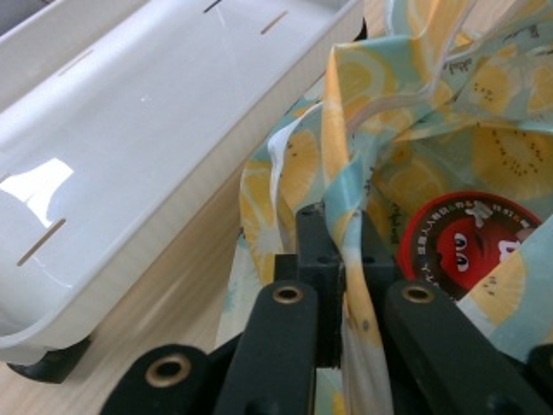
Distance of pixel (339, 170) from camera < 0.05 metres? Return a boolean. False
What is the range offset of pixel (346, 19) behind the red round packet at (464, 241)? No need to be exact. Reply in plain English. 0.10 metres.
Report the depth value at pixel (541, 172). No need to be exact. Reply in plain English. It's about 0.17 metres away.
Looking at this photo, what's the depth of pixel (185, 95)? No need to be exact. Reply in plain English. Looks like 0.30 metres.
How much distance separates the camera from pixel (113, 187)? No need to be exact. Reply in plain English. It's roughly 0.26 metres from the lens.
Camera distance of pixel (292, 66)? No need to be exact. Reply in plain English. It's 0.24 metres away.
